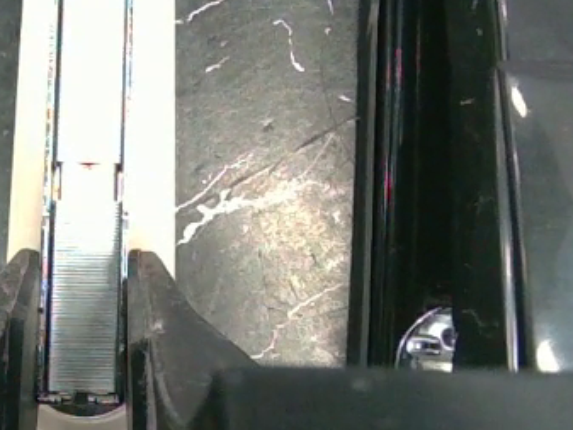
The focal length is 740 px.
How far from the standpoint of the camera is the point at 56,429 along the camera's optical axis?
12.4cm

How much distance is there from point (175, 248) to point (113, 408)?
43 millimetres

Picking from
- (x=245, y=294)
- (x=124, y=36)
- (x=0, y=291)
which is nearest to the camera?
(x=0, y=291)

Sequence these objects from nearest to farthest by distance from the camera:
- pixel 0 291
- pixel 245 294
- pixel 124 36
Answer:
1. pixel 0 291
2. pixel 124 36
3. pixel 245 294

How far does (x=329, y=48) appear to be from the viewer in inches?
6.69

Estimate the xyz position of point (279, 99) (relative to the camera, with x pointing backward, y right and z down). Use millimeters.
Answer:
(-168, -2, -26)

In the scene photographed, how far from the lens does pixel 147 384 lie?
8.2cm

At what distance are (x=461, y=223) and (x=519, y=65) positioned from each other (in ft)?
0.08

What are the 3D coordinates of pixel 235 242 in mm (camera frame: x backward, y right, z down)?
(-164, -12, 6)

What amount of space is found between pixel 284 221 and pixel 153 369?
85mm

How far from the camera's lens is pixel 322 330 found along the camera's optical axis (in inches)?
6.49

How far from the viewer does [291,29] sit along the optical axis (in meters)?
0.17

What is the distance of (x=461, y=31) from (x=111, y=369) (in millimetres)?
83

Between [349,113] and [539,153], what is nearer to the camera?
[539,153]

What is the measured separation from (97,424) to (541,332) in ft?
0.23

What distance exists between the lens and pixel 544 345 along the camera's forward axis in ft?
0.35

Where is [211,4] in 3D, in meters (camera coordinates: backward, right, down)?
(-0.167, -0.017, -0.048)

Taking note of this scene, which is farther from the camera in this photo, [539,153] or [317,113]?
[317,113]

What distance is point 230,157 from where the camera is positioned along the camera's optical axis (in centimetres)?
16.5

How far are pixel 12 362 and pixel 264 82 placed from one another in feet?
0.32

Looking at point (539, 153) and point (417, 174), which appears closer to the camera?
point (539, 153)

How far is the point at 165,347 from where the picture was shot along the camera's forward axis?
9.2cm

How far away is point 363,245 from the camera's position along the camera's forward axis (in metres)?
0.17
